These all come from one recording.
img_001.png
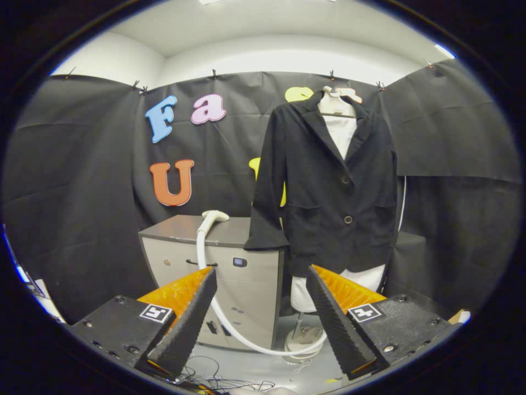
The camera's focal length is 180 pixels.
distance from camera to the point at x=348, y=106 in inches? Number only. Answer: 19.1
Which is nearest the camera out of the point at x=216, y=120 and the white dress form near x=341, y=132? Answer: white dress form near x=341, y=132
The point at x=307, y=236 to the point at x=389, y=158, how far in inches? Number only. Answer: 15.7
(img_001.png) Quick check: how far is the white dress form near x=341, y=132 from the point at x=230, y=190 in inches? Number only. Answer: 25.1
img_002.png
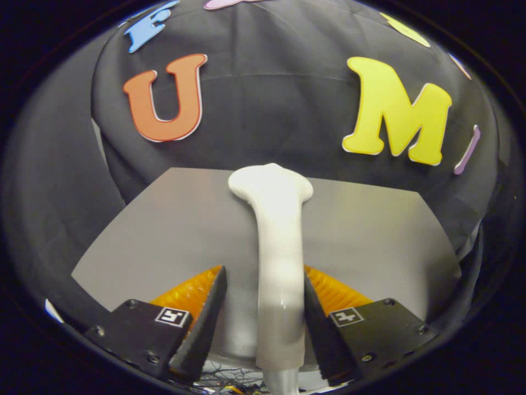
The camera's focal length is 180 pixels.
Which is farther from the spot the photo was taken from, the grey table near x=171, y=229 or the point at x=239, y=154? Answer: point at x=239, y=154
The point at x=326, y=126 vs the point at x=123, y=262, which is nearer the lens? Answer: point at x=123, y=262
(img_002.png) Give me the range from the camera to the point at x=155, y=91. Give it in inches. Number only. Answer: 12.0
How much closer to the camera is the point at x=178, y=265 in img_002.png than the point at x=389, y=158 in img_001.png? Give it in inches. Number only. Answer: 13.1
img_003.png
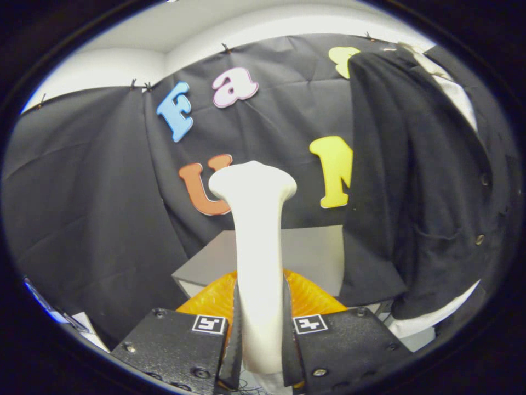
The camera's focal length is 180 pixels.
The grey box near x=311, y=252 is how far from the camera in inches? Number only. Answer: 15.4
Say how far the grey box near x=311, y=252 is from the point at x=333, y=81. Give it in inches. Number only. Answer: 27.7
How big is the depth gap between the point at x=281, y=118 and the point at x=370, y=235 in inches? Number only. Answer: 13.5
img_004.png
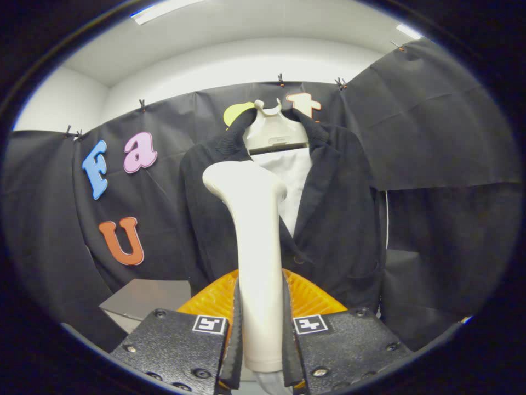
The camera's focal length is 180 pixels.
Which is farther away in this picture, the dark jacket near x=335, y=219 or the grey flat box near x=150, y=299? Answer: grey flat box
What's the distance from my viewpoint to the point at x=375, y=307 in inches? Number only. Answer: 11.5
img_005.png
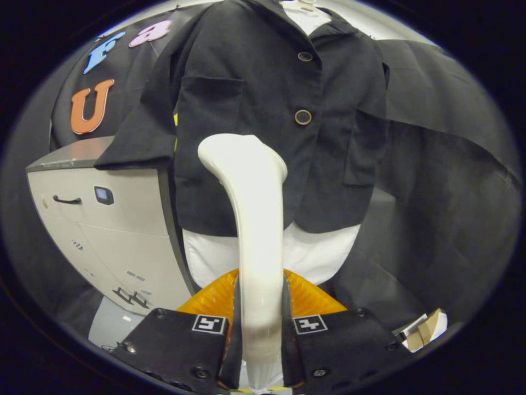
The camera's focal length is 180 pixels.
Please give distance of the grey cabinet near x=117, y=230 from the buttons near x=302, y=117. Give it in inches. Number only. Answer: 16.3
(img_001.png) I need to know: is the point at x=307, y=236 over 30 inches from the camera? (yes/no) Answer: no
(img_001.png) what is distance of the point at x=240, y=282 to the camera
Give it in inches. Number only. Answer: 20.3
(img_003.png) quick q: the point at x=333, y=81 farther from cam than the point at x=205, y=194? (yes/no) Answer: no
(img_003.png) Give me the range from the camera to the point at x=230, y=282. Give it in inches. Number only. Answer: 4.4
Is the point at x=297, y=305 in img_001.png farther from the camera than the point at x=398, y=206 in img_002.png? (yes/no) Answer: yes
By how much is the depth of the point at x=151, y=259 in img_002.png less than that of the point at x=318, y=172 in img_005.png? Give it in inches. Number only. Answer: 5.4
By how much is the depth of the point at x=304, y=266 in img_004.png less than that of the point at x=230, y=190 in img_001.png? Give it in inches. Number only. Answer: 24.4
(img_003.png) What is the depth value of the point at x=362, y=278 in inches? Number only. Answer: 9.4
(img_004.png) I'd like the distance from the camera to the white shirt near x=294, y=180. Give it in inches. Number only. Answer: 12.9
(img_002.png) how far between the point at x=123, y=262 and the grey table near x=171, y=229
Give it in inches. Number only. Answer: 2.6
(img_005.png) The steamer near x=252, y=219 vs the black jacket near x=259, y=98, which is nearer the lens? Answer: steamer
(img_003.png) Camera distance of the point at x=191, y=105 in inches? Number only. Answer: 26.4
